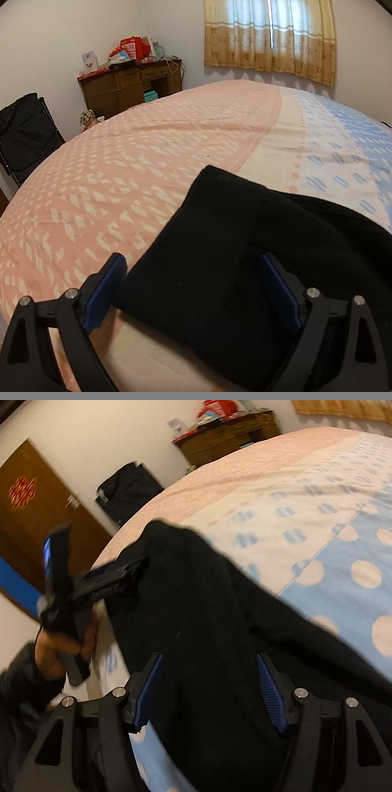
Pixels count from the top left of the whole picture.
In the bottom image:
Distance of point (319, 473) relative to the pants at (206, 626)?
~309 millimetres

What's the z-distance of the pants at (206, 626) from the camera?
~149 millimetres

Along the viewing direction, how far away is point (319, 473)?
~206 millimetres

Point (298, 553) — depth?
~142 millimetres

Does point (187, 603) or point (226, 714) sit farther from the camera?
point (187, 603)

